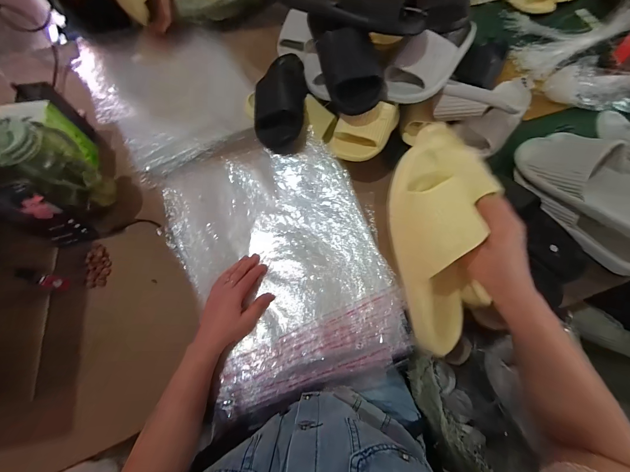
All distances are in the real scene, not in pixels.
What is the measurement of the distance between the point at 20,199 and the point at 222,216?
0.980 feet

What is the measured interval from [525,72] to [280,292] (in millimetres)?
855

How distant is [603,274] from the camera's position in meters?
0.508

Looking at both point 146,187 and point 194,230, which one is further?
point 146,187

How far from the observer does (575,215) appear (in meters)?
0.514

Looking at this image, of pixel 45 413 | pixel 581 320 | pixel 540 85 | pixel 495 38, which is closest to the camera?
pixel 45 413

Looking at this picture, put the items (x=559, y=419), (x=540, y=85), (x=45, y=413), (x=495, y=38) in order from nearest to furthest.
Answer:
(x=559, y=419)
(x=45, y=413)
(x=540, y=85)
(x=495, y=38)

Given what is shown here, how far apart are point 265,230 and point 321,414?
0.319 meters

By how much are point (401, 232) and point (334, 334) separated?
250 millimetres

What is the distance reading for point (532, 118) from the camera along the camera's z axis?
67.3cm

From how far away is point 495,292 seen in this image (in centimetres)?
30.6

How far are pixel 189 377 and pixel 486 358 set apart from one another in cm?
61.6

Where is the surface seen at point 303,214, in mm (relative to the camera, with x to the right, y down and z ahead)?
(-22, -44, 546)

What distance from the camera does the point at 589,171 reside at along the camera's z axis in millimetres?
480

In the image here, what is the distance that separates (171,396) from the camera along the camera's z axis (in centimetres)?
40.9

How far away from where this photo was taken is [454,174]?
0.314m

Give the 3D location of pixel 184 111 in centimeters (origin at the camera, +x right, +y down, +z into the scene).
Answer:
(-31.4, -30.0, 65.7)

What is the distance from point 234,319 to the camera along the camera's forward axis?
0.451 m

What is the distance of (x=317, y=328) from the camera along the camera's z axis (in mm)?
465

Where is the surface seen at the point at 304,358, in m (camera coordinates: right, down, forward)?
(-0.018, 0.206, 0.457)

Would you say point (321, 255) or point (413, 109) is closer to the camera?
point (321, 255)

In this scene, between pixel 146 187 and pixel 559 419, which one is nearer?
pixel 559 419

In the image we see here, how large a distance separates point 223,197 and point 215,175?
52 mm
